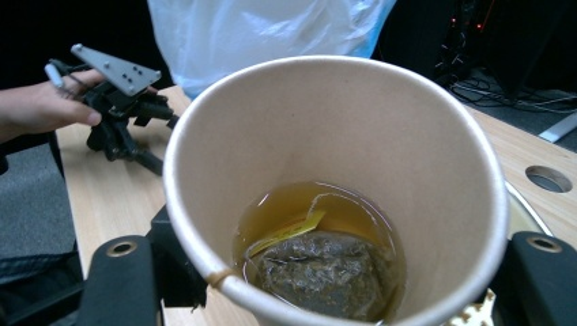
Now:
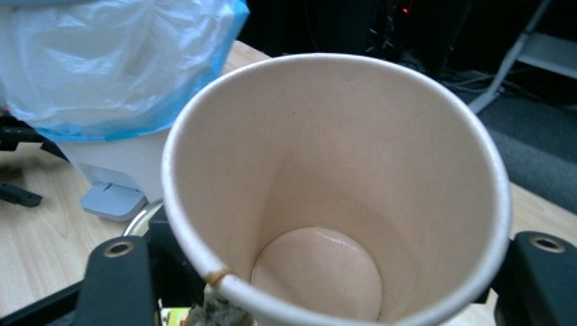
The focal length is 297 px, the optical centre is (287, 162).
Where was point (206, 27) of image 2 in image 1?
[372, 1]
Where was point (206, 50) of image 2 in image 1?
[368, 24]
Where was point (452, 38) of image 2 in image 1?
[537, 54]
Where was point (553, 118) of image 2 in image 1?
out of view
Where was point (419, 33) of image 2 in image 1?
[494, 49]
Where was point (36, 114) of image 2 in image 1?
[202, 80]
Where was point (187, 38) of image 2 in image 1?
[355, 9]
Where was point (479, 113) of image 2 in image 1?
[566, 136]
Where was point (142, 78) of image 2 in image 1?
[311, 45]
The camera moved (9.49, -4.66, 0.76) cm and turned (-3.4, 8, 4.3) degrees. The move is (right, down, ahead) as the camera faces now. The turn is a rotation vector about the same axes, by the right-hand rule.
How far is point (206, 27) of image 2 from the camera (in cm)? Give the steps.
In image 1: (372, 1)
Lens distortion: small
Corrected for the turn = (372, 1) rotated by (3.4, -8, -4.3) degrees = (318, -22)
Parallax in x = 318 - 206 = 112 px
Pixels from centre = 318 - 287 = 31 px
Depth = (focal length × move right - pixels from centre × move ahead) / parallax = (297 × 9.49 - 31 × 0.76) / 112 = (2818.53 - 23.56) / 112 = 2794.97 / 112 = 25.0 cm
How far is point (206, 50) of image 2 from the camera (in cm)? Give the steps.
In image 1: (368, 24)
Lens distortion: small
Corrected for the turn = (368, 24) rotated by (3.4, -8, -4.3) degrees = (315, 2)
Parallax in x = 315 - 206 = 109 px
Pixels from centre = 315 - 287 = 28 px
Depth = (focal length × move right - pixels from centre × move ahead) / parallax = (297 × 9.49 - 28 × 0.76) / 109 = (2818.53 - 21.28) / 109 = 2797.25 / 109 = 25.7 cm
